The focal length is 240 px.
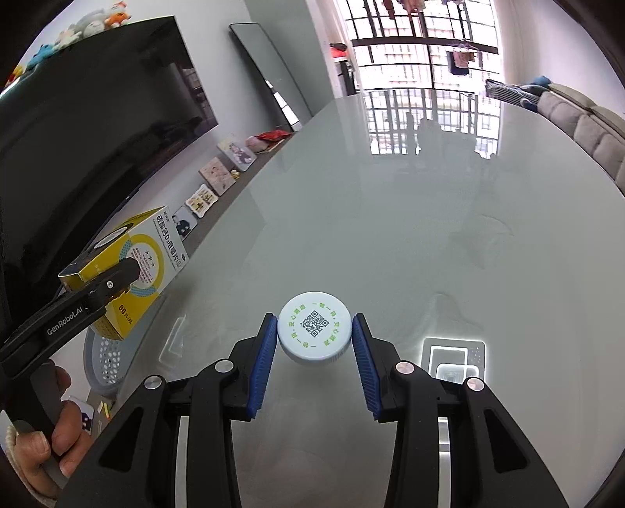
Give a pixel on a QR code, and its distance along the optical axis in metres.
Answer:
[314, 326], 0.114 metres

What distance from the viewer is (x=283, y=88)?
155.3 centimetres

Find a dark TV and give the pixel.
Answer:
[89, 128]

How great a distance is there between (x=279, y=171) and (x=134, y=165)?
2.672ft

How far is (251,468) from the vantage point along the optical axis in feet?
0.390

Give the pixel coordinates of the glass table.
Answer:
(429, 219)

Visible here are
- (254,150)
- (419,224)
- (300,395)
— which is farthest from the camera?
(254,150)

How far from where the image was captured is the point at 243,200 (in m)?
0.351

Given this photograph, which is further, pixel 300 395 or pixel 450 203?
pixel 450 203

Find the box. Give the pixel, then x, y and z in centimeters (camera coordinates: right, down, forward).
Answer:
(151, 259), at (-14.2, -0.6, 17.6)

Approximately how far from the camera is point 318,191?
312 mm

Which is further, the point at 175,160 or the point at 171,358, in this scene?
the point at 175,160

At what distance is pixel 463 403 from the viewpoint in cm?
5.7

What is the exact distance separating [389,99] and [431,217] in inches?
25.02

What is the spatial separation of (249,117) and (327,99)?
78.1cm

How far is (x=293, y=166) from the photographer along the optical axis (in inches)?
15.24

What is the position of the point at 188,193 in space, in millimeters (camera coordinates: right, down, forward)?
(-669, -390, 1120)

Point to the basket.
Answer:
(104,360)

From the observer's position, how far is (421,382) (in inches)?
2.60

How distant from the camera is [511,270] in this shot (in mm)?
164

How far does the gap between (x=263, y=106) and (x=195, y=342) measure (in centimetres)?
202.2

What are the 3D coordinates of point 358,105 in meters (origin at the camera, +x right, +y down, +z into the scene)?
(0.140, -0.496, 0.612)
